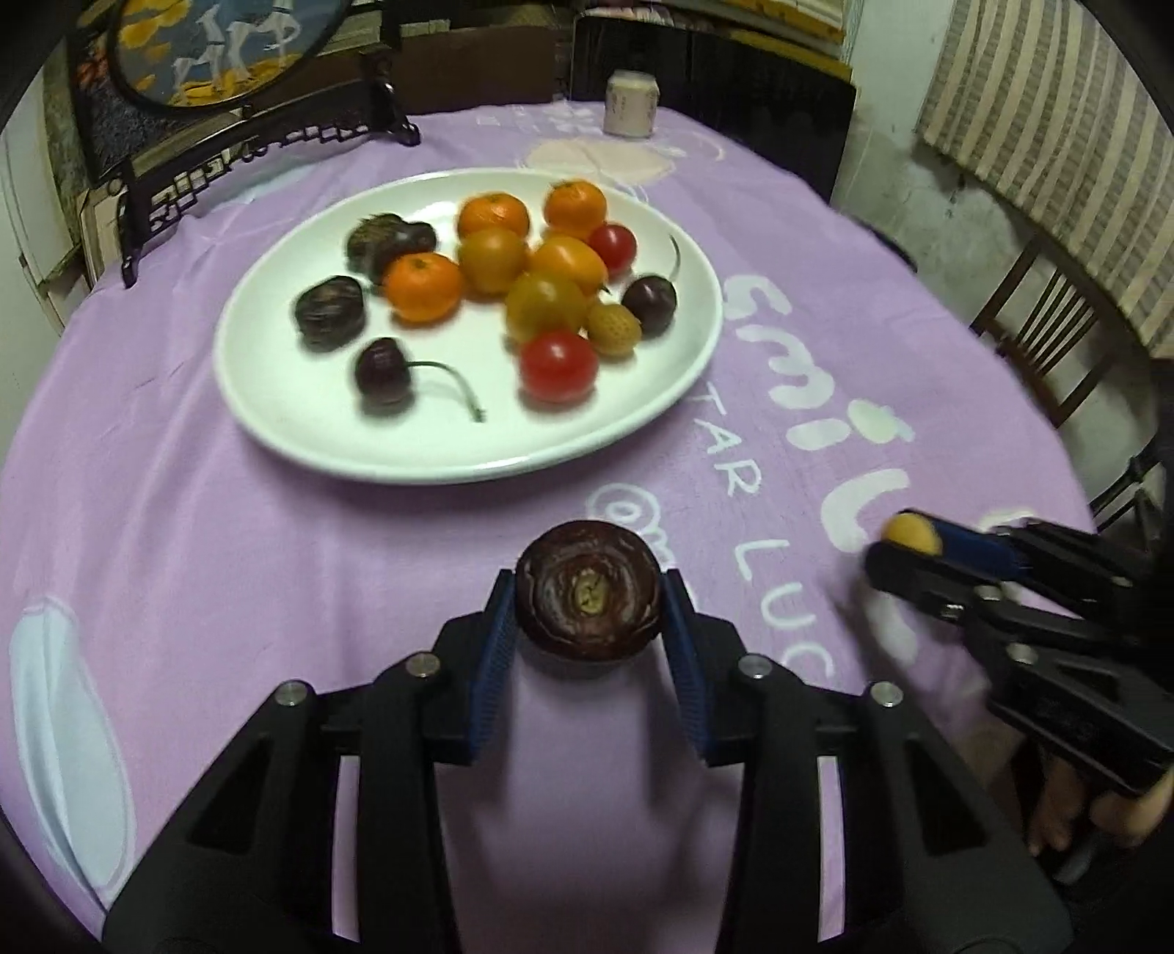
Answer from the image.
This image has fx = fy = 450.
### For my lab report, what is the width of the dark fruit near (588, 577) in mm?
To fit around the dark fruit near (588, 577), the fingers should spread 36 mm.

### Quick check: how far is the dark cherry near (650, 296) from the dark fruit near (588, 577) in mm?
Between the dark cherry near (650, 296) and the dark fruit near (588, 577), the distance is 140 mm.

